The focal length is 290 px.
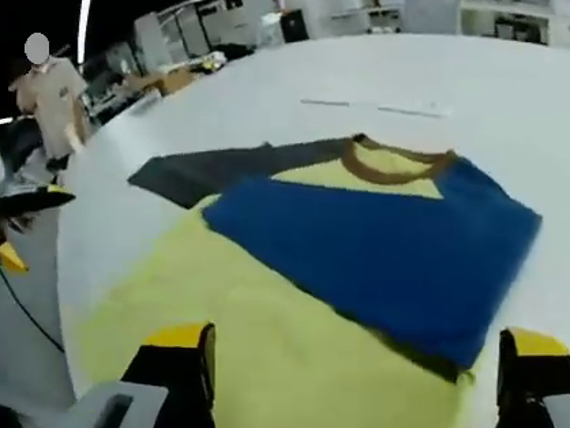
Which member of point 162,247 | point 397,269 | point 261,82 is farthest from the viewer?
point 261,82

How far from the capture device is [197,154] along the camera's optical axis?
0.50m

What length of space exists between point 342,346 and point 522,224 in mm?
173

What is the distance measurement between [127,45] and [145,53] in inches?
18.01

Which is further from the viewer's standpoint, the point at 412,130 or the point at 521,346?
the point at 412,130

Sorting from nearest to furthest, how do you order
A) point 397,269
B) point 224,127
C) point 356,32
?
point 397,269 < point 224,127 < point 356,32

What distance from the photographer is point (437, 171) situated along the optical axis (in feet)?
0.85

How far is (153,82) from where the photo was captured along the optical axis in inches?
45.53

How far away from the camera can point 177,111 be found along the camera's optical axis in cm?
85.8

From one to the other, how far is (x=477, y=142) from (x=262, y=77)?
2.312 feet

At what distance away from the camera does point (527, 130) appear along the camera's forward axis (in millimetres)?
257

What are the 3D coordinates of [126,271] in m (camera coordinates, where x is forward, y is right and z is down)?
(0.324, -0.205, 0.073)

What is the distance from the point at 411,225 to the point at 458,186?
6.8cm

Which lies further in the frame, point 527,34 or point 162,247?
point 527,34

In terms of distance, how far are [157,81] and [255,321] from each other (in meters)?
1.31

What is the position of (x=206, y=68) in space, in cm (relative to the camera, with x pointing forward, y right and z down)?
(121.3, -40.2, -66.4)

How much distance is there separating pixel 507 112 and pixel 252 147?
15.10 inches

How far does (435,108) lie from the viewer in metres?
0.36

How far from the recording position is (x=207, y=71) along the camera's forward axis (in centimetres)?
122.7

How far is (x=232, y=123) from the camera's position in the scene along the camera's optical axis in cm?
56.3

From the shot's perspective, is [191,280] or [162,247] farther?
[162,247]

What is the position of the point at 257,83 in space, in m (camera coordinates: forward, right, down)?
(0.759, -0.092, -0.362)

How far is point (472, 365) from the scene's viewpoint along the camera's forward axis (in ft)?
0.41
